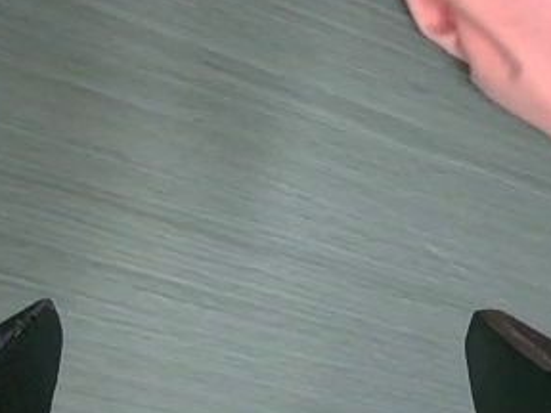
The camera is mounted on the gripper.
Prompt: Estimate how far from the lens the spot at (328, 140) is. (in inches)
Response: 12.3 in

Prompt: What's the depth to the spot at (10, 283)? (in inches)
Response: 11.9 in

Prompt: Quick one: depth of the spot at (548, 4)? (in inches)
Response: 11.9 in

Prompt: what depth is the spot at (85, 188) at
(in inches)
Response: 11.8 in

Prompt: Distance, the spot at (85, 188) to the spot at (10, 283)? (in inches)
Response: 1.9 in

